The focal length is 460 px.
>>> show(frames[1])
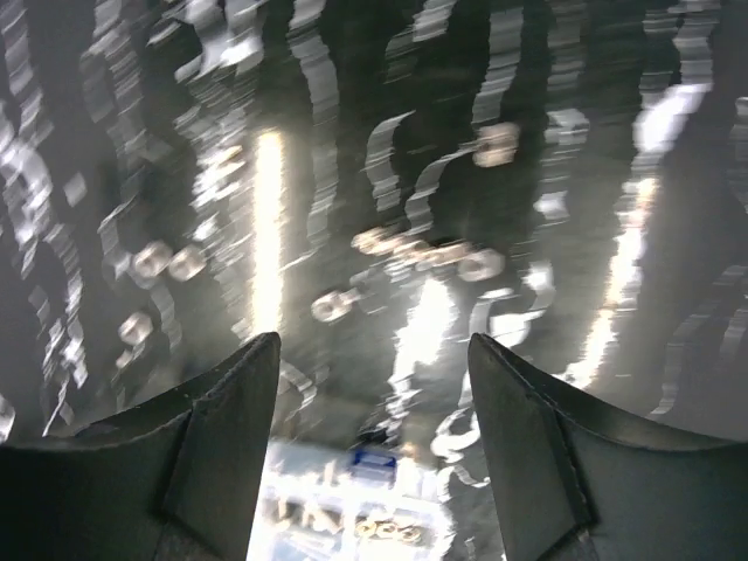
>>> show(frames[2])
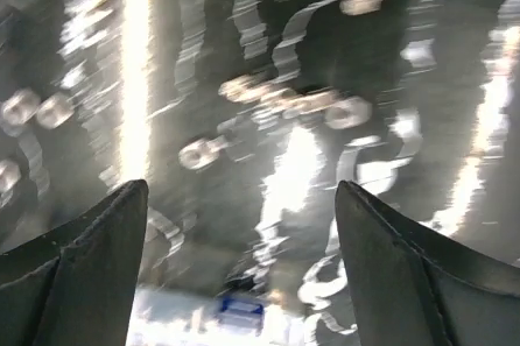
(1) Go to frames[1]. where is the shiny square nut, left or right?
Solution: Left
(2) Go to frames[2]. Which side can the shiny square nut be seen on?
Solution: Left
